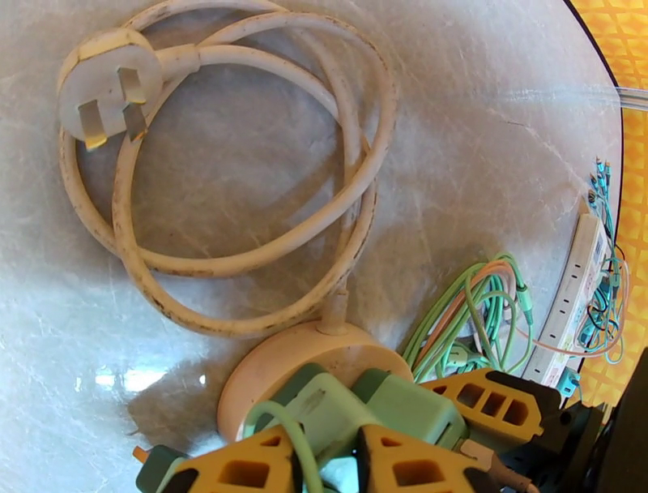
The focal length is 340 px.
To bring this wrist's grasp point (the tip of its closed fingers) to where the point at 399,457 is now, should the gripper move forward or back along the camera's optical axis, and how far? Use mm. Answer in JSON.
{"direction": "back", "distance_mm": 22}

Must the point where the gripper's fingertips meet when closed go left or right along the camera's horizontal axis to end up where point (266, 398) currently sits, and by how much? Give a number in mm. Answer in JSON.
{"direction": "left", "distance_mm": 26}

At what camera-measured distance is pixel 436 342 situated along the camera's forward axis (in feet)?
0.63

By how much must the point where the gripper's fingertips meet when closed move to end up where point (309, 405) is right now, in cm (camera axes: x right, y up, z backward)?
(-0.7, 0.4, -0.7)

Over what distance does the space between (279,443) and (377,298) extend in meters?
0.11

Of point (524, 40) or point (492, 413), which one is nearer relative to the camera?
point (492, 413)

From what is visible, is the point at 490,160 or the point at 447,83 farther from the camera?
the point at 490,160

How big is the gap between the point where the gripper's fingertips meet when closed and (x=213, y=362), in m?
0.07

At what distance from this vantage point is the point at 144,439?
0.427 ft

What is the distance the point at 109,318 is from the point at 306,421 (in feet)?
0.28

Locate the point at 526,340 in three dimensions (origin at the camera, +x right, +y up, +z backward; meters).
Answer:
(0.208, -0.082, -0.300)

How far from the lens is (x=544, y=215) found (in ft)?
0.84

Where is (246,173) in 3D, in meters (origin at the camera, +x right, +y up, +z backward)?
(-0.031, 0.034, -0.127)

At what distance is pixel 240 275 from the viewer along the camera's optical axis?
0.14 metres

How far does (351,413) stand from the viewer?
0.09m

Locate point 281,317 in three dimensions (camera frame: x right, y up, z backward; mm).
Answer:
(-18, -23, -137)

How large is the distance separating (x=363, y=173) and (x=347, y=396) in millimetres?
86

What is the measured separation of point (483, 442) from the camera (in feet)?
0.38

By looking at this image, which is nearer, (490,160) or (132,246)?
(132,246)

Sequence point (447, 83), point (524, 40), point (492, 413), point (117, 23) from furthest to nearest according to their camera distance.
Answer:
point (524, 40)
point (447, 83)
point (492, 413)
point (117, 23)

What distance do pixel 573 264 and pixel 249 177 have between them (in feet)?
1.18

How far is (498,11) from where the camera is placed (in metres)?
0.17

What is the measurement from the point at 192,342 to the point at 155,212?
0.183 feet

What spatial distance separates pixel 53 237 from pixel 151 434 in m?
0.10

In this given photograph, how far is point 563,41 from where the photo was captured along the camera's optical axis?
0.23 meters

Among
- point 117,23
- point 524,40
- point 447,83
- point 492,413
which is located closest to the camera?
point 117,23

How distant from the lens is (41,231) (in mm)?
91
